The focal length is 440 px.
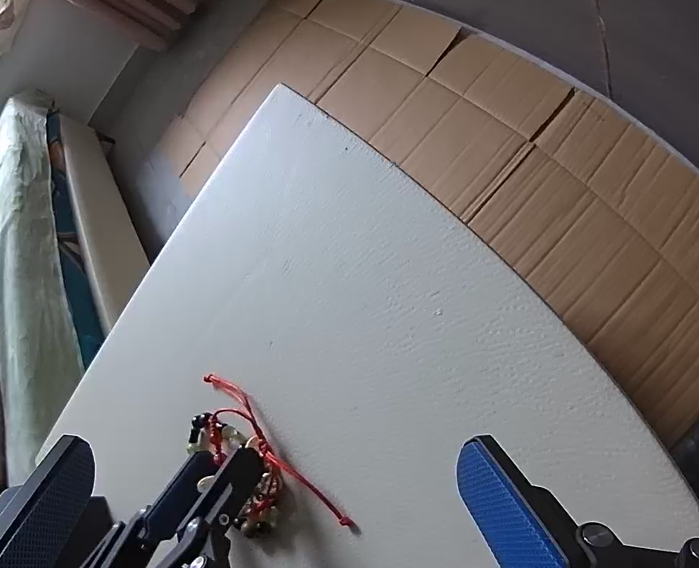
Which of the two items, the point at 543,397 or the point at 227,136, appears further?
the point at 227,136

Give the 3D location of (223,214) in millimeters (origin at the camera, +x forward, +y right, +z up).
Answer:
(260, -76, 43)

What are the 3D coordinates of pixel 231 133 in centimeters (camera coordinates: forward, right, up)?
(102.4, -28.0, 37.8)

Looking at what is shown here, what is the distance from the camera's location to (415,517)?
155mm

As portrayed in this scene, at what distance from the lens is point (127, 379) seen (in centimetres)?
28.2

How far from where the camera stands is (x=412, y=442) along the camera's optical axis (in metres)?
0.16

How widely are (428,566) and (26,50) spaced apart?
1.73 meters

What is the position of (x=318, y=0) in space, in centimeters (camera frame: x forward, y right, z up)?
(97.1, -4.7, 73.2)

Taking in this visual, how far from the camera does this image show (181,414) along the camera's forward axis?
24.3 centimetres

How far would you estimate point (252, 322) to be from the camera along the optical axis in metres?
0.23

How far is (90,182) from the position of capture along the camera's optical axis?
3.266ft

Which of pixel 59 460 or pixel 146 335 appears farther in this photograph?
pixel 146 335

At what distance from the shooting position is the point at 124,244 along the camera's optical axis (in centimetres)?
88.8

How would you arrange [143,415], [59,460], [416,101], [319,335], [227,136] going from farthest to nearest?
[227,136] → [416,101] → [143,415] → [319,335] → [59,460]

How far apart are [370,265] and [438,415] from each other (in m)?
0.07

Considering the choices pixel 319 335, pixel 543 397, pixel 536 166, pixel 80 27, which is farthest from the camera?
pixel 80 27

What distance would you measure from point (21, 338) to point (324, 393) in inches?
20.57

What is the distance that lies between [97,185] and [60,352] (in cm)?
67.6

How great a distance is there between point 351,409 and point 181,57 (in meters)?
1.50

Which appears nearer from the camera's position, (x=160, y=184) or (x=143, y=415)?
(x=143, y=415)

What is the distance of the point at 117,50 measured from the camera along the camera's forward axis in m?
1.31

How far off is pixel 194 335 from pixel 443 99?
63.8 centimetres

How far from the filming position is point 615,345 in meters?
0.49
